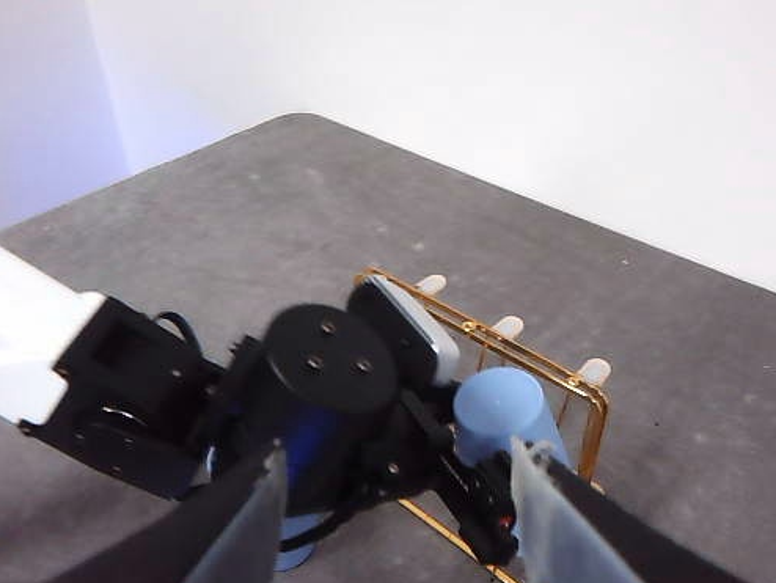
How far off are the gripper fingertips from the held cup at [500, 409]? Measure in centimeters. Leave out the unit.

20.8

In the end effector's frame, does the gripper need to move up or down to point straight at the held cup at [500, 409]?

down

